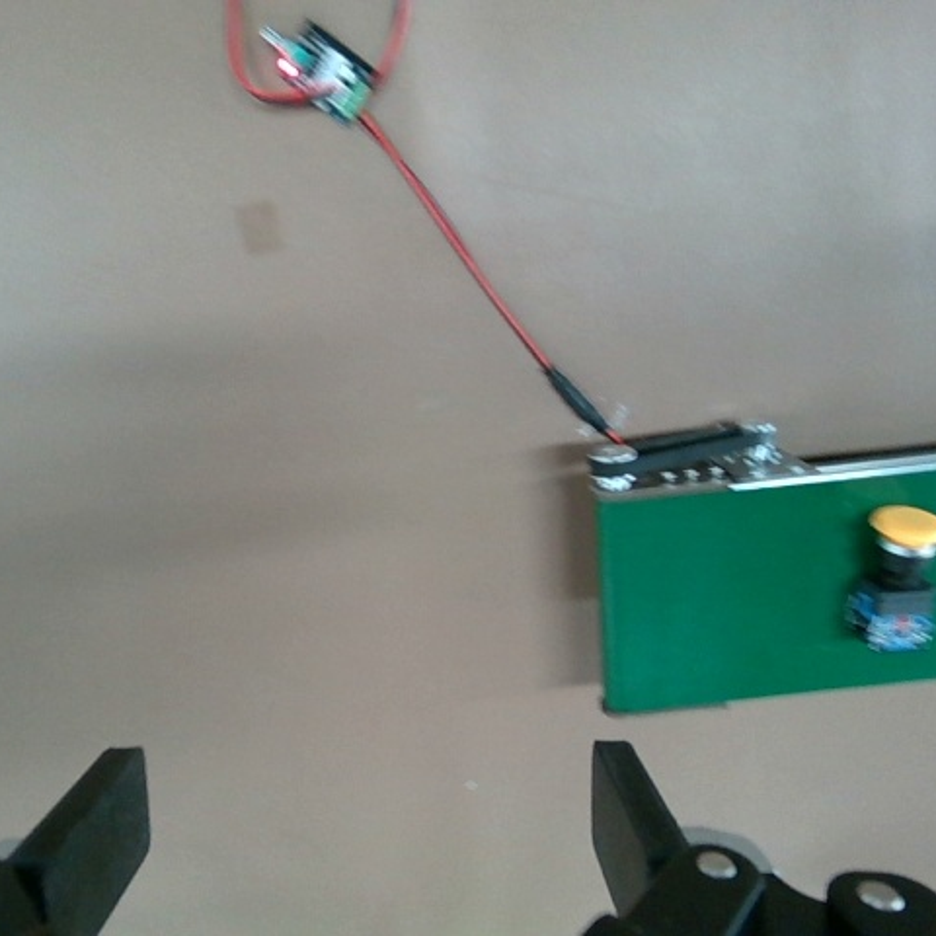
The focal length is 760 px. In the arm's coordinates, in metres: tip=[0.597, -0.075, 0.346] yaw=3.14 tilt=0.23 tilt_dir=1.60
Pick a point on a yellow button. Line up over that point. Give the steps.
Yellow button: pixel (911, 527)
Going straight down, the gripper lands at: (399, 405)
Gap right in the picture ~ 0.303 m
Gap up in the picture ~ -0.063 m
Picture right, in the arm's axes = (cos(yaw), sin(yaw)) = (cos(3.14), sin(3.14)) = (-1.000, 0.002)
Picture up, in the arm's axes = (-sin(yaw), cos(yaw)) = (-0.002, -1.000)
Move = gap right * picture right + gap up * picture up = 0.303 * (-1.000, 0.002) + (-0.063) * (-0.002, -1.000) = (-0.303, 0.064) m
New position = tip + move = (0.597, -0.075) + (-0.303, 0.064) = (0.294, -0.011) m
Distance to move = sqrt((-0.303)**2 + 0.064**2) = 0.310 m
Lined up already (within 0.02 m)? 0.310 >= 0.02, so no
